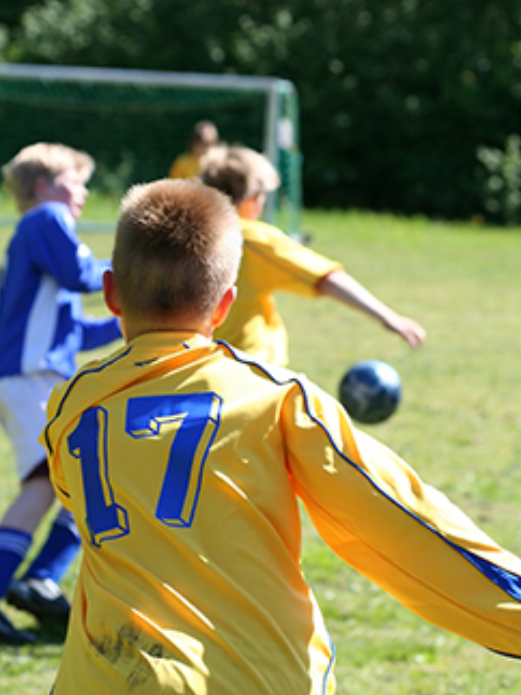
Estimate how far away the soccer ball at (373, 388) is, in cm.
927.3
